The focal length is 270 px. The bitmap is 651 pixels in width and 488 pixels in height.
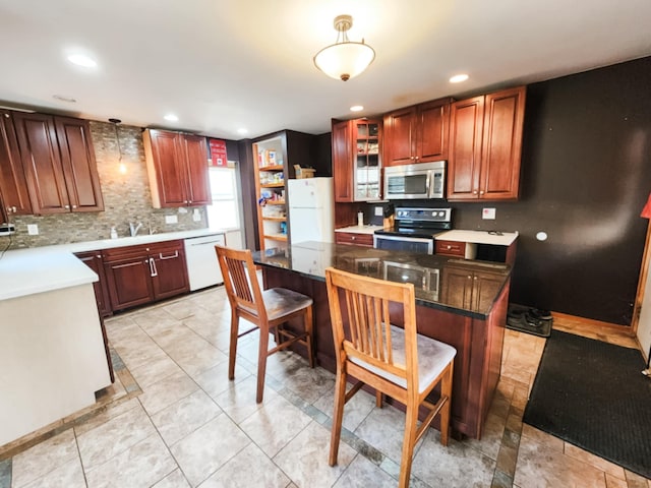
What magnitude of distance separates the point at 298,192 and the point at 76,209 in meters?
2.70

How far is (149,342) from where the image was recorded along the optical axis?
2678 mm

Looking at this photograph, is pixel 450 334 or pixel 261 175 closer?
pixel 450 334

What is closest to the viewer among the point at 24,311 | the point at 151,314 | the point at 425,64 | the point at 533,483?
the point at 533,483

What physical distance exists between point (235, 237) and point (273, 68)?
3435 mm

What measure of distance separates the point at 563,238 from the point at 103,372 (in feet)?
13.7

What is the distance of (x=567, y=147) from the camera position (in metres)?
2.67

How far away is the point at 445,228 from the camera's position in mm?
3396

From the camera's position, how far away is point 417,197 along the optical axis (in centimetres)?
333

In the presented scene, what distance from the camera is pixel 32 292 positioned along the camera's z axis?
160 cm

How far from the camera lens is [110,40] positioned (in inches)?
69.1

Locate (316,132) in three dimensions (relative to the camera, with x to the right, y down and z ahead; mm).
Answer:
(-143, -1841, 4543)

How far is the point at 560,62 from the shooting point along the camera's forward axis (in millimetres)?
2289

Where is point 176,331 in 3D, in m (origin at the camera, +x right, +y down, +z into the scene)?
(-1.55, 0.92, 2.87)

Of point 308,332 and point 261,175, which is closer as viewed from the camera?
point 308,332

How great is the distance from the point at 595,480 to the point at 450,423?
628 mm

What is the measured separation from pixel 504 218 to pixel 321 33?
2636 mm

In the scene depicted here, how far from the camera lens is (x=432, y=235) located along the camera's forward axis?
10.1ft

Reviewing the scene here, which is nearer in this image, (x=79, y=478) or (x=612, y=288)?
(x=79, y=478)

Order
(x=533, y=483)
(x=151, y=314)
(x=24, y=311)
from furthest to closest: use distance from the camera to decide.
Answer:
(x=151, y=314), (x=24, y=311), (x=533, y=483)

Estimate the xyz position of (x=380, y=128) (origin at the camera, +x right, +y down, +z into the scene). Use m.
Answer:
(0.72, -1.50, 3.58)

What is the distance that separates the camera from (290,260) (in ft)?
6.68

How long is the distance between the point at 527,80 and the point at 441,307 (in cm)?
275
